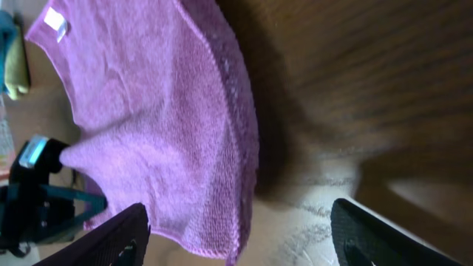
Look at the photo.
Between the white tag at x=55, y=19 and the purple cloth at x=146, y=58, the end-of-arm tool is nearest to the purple cloth.
